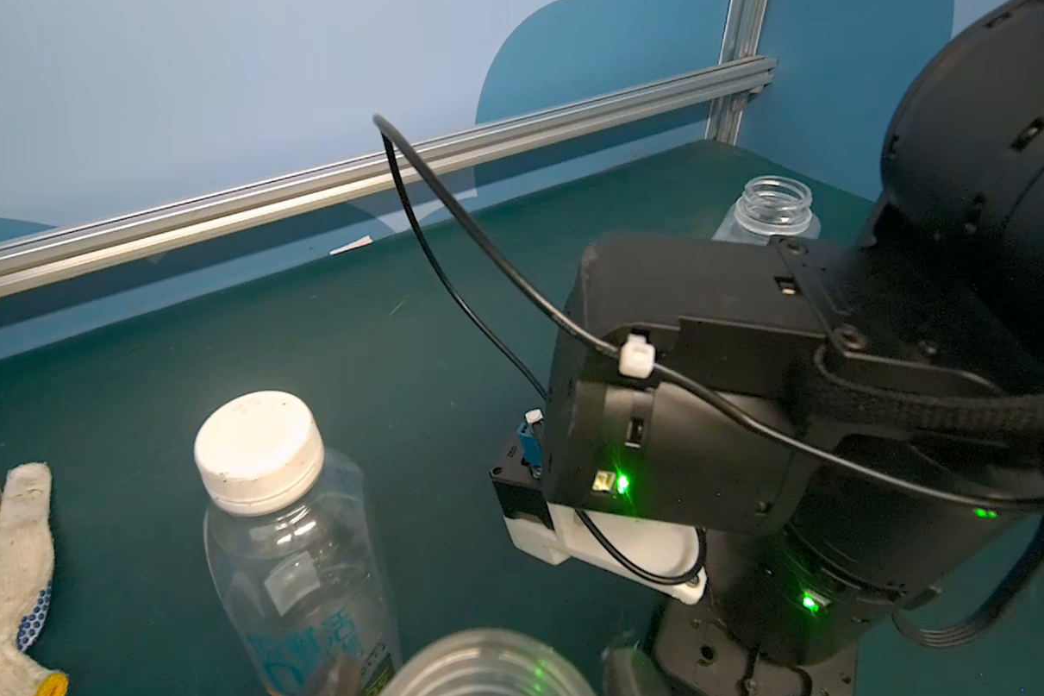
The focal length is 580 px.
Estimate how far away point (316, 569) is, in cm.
18.4
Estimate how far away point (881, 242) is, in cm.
15.4
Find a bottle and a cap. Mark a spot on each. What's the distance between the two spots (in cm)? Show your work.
Bottle: pixel (296, 565), depth ≈ 18.1 cm
Cap: pixel (256, 439), depth ≈ 17.8 cm
Offset across the image ≈ 3.9 cm
Depth offset = 18.1 − 17.8 = 0.3 cm
Total distance = √(offset across the image² + depth offset²) = √(3.9² + 0.3²) = 3.9 cm
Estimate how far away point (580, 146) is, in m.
0.704
